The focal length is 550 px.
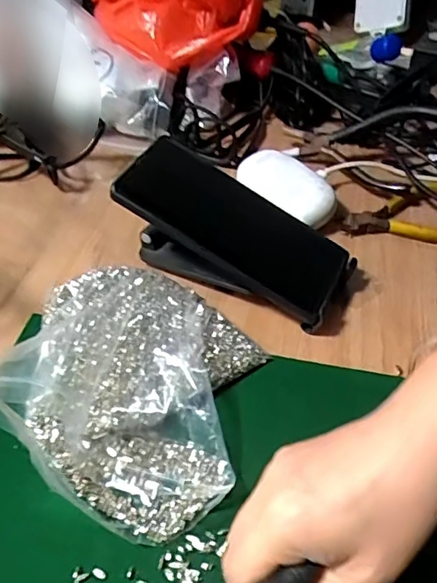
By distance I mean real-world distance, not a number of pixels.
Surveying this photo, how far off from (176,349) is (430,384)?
15.5 cm

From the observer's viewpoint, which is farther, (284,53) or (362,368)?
(284,53)

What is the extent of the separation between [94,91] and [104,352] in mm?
306

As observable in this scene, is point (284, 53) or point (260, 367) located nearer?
point (260, 367)

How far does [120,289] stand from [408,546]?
0.229 m

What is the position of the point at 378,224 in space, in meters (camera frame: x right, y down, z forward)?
(0.133, -0.055, 0.454)

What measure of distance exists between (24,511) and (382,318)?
0.262m

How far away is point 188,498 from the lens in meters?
0.285

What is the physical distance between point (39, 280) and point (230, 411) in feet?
0.608

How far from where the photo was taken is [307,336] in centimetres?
37.7

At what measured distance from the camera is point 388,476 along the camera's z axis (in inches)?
8.24

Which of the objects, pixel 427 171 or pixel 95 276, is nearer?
pixel 95 276

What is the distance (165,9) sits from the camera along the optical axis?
57.2 centimetres

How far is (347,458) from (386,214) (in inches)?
11.80

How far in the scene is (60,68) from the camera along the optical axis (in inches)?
21.21

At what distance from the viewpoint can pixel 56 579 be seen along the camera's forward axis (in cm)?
26.1

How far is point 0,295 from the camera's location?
0.407 meters

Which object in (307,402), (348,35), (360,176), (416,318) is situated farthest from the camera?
(348,35)

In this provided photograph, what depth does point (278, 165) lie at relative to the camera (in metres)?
0.468

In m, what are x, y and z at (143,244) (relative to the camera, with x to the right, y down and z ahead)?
(-0.057, -0.036, 0.427)

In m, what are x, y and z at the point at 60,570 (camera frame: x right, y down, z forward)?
(-0.078, 0.138, 0.264)

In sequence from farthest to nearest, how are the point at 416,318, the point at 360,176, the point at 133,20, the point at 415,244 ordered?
the point at 133,20 → the point at 360,176 → the point at 415,244 → the point at 416,318

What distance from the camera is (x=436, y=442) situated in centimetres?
21.3
